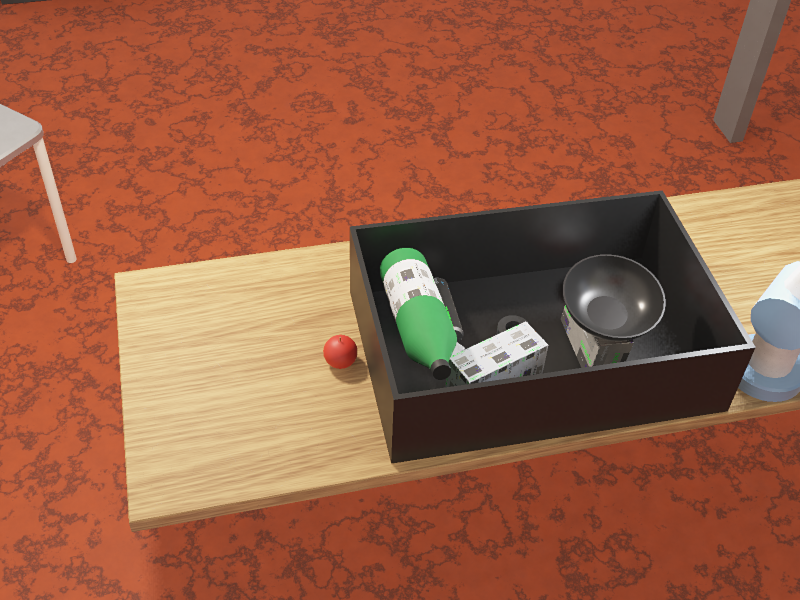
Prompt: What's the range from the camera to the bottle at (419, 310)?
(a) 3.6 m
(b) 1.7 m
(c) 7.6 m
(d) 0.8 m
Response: b

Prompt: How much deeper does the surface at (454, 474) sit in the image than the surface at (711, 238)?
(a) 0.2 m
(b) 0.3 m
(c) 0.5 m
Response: b

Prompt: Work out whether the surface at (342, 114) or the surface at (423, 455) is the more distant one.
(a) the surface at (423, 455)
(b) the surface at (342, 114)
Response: b

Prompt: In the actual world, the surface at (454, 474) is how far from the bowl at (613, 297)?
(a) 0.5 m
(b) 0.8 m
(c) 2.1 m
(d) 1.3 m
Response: b

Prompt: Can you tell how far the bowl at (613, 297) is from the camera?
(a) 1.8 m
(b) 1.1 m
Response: a

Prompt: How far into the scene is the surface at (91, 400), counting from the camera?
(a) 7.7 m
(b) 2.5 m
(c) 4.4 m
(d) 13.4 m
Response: b

